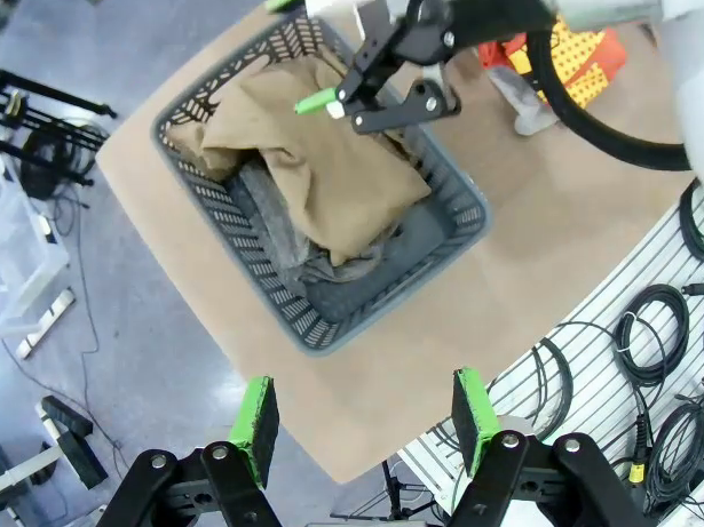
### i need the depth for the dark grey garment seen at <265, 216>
42.8 cm

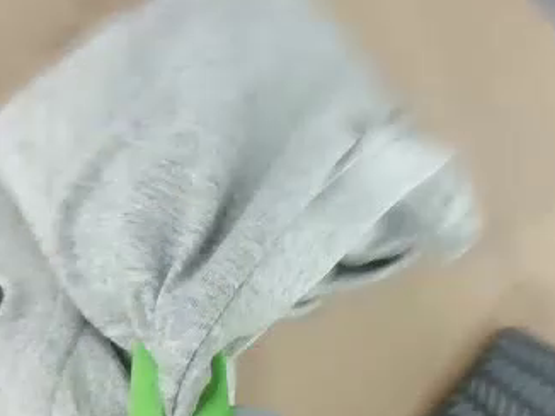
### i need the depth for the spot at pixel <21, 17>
28.9 cm

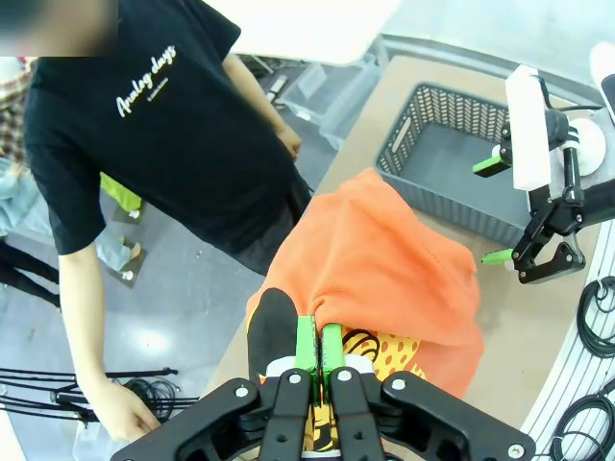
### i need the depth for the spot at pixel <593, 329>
55.7 cm

